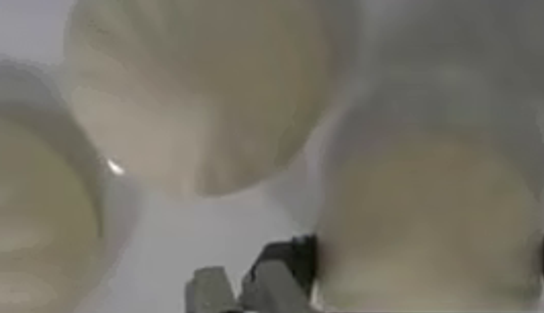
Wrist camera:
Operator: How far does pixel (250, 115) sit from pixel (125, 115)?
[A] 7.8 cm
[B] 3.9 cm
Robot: [B]
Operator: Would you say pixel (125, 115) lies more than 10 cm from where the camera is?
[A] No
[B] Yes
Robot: [B]
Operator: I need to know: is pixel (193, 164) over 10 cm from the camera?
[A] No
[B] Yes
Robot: [B]
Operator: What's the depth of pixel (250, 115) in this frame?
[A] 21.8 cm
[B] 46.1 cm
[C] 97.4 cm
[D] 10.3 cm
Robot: [A]
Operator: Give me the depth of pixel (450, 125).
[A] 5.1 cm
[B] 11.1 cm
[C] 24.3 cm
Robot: [C]
